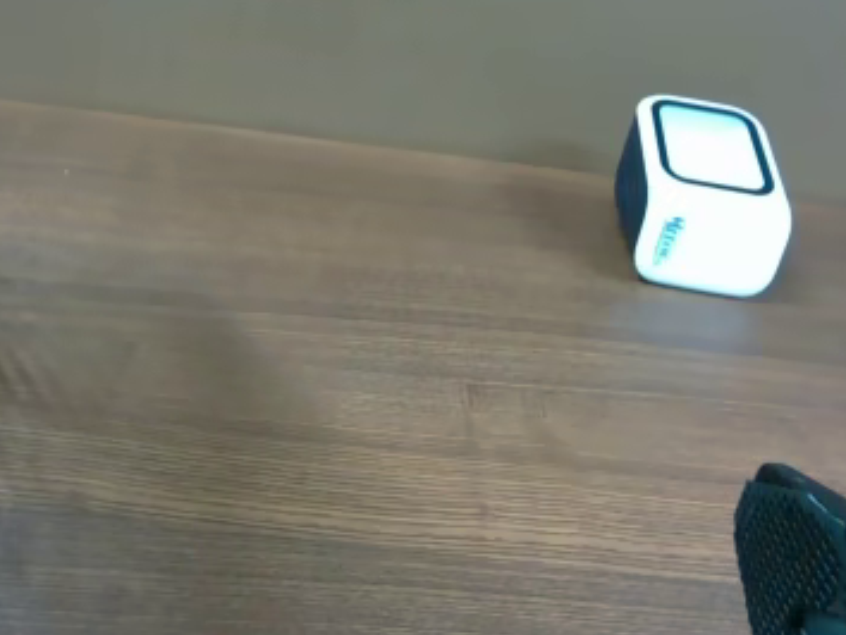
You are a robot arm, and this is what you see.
**Question:** Is the small white box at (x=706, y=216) on the left or right of the gripper as seen in the photo?
**Answer:** Right, I think.

**Question:** Along the approach direction, how far must the gripper still advance to reach the small white box?
**Answer:** That'd be 0.362 metres.

